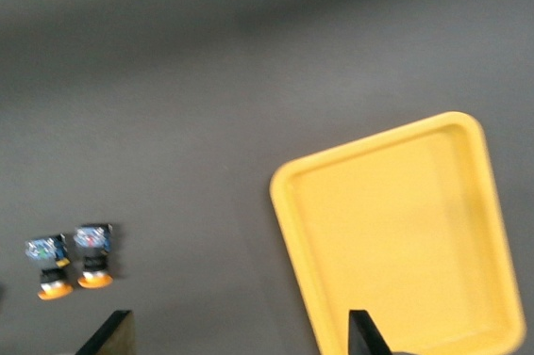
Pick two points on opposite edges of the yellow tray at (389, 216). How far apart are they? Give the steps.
True size ≈ 26.8 cm
Edges: (300, 288), (502, 225)
Size in the image = √((502 − 300)² + (288 − 225)²) = 212 px
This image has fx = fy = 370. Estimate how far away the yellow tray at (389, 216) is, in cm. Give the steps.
Depth = focal length × true size / size in the image = 370 × 26.8 / 212 = 46.8 cm
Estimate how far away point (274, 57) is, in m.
0.451
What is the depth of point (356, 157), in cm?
46.7
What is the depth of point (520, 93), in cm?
45.9
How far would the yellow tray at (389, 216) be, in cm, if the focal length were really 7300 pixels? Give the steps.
Depth = focal length × true size / size in the image = 7300 × 26.8 / 212 = 922.8 cm
